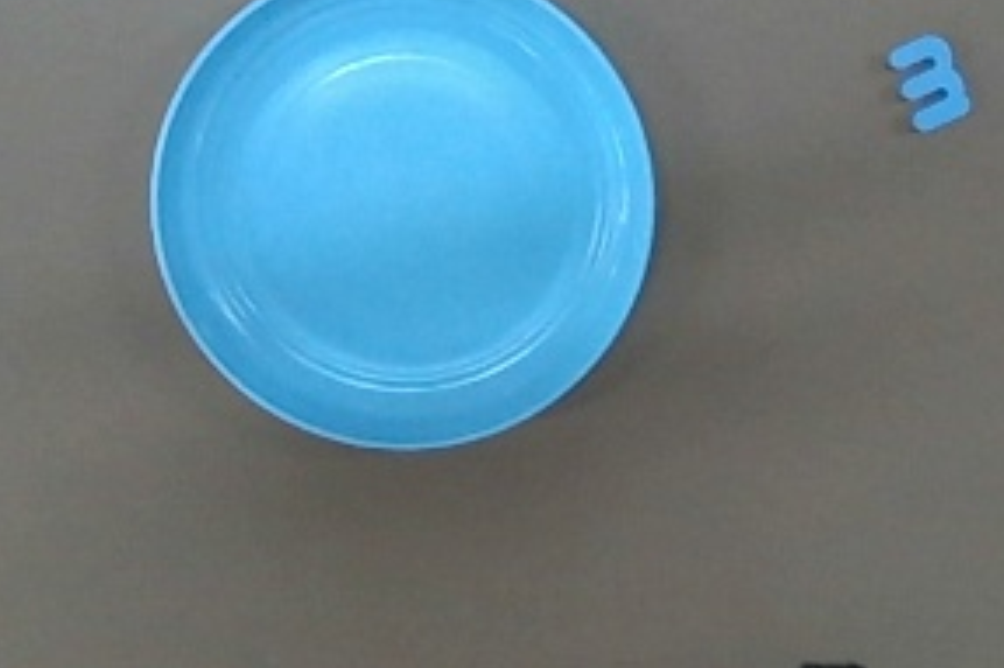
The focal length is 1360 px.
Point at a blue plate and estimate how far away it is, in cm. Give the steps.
Location: (400, 187)
Endpoints: (152, 202), (652, 202)
Apparent span = 652 - 152 = 500 px
Physical span ~ 19.7 cm
Depth = focal length * physical span / apparent span = 1360 * 19.7 / 500 = 53.6 cm
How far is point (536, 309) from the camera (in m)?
0.555
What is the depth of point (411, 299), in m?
0.556
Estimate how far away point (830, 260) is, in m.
0.563
